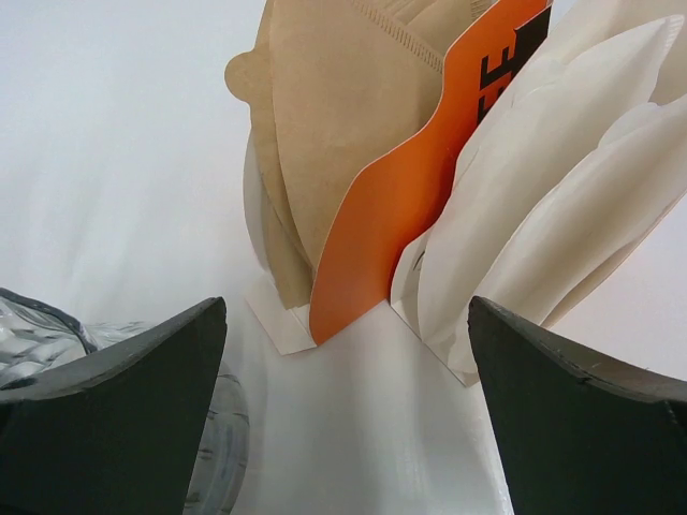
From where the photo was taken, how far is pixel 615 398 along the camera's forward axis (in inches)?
2.67

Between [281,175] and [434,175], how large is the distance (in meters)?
0.061

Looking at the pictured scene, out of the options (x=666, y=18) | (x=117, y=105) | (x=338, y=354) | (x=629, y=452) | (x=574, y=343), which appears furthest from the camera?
(x=117, y=105)

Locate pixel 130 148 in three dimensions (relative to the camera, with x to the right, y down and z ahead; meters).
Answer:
(-0.143, -0.070, 0.284)

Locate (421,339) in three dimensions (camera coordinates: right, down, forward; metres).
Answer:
(0.037, 0.041, 0.199)

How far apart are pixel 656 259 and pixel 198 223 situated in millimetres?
258

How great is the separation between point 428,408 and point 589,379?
0.124m

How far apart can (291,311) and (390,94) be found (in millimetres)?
116

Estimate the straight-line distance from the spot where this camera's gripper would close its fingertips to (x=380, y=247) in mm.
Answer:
39

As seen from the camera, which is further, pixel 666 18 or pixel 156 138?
pixel 156 138

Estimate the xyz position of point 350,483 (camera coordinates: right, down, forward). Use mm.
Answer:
(4, 99, 179)

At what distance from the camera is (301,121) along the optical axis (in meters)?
0.143

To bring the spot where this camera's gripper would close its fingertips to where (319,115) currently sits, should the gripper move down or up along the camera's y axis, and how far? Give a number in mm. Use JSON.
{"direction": "up", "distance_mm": 64}

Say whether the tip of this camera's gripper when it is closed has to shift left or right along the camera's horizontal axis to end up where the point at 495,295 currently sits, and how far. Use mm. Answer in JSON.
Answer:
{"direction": "right", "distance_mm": 60}

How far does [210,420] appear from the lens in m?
0.195

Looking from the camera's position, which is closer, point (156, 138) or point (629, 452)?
point (629, 452)

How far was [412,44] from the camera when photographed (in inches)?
6.17

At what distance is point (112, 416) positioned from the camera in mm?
80

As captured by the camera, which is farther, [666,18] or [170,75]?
[170,75]

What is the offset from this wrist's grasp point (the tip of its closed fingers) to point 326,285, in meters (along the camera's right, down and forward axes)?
(-0.005, -0.003, 0.025)

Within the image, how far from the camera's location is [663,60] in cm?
12.3

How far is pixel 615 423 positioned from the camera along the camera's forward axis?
0.068 metres

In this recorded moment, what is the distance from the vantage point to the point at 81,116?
30.3 cm

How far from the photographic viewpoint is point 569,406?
0.082 meters

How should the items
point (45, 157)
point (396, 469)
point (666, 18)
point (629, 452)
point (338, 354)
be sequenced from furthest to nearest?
1. point (45, 157)
2. point (338, 354)
3. point (396, 469)
4. point (666, 18)
5. point (629, 452)

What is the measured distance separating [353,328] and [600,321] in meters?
0.124

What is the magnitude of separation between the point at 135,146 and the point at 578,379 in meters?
0.293
